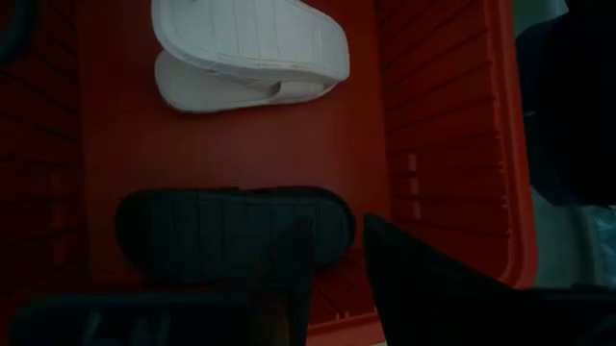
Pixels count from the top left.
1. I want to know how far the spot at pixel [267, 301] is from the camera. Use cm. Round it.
Looks like 4 centimeters.
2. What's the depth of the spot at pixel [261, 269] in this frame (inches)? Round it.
Approximately 3 inches.
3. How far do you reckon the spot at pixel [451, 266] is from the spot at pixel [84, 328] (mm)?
They're about 65 millimeters apart.
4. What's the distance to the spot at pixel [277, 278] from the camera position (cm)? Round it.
I'd estimate 6 centimeters.
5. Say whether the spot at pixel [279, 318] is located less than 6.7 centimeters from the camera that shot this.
yes
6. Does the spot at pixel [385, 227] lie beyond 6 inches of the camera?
no
